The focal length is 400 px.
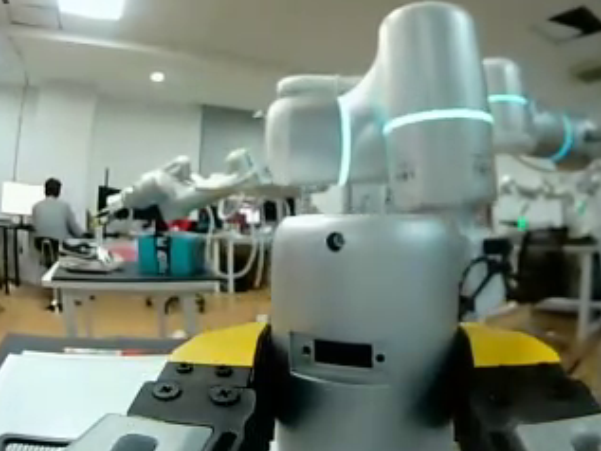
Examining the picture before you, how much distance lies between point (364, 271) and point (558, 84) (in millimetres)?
5128

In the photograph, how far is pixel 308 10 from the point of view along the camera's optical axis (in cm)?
288.5

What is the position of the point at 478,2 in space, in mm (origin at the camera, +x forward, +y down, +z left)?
(2474, -1669, -1317)

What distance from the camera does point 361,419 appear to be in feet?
0.276

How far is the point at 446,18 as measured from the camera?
0.301 m

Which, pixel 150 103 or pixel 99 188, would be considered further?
pixel 150 103

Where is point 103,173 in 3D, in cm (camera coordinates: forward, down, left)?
(440.8, -52.0, 239.3)

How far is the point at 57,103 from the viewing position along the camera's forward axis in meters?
4.095

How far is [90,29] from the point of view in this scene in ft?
10.180

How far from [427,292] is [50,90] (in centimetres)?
527.5

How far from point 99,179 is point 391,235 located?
496.9 cm

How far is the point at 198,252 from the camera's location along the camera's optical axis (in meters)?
1.689

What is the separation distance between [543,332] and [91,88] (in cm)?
534.2

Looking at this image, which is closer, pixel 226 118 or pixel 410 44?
pixel 410 44

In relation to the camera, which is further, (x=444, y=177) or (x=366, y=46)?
(x=366, y=46)

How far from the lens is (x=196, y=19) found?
3.070 m

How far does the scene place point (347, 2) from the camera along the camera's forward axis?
2734 mm

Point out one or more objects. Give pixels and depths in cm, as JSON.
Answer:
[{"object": "probe", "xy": [363, 389], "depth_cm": 8.4}]
